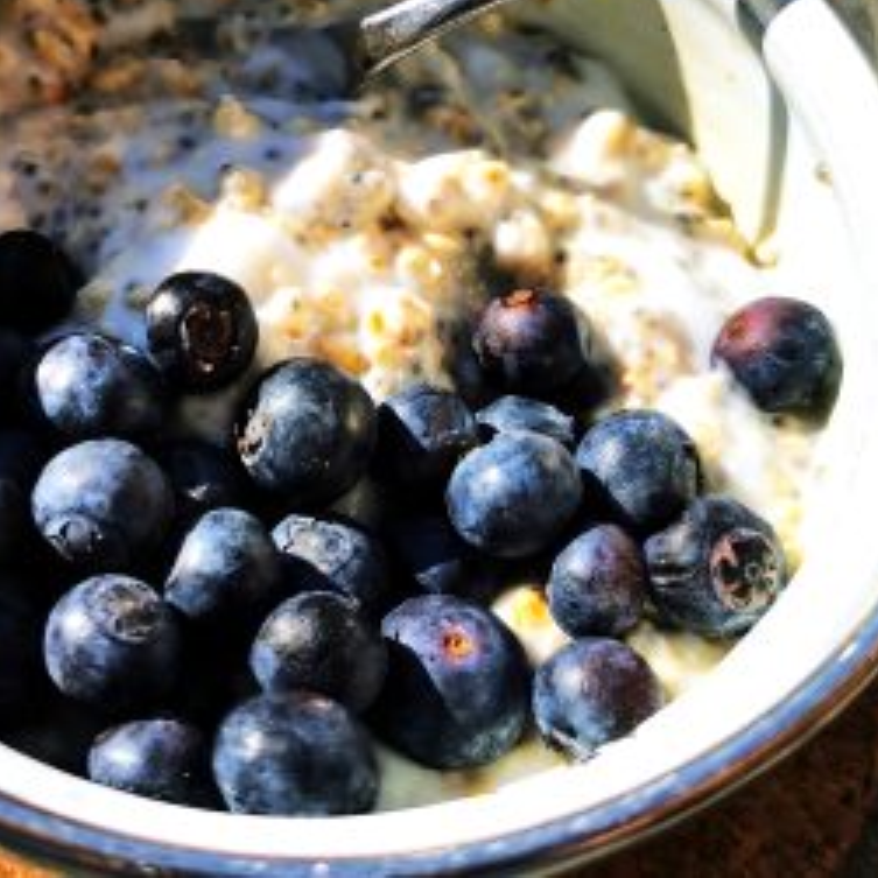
### How wide must the gripper open to fit around the blueberry at (449, 683)? Report lengths in mm.
15

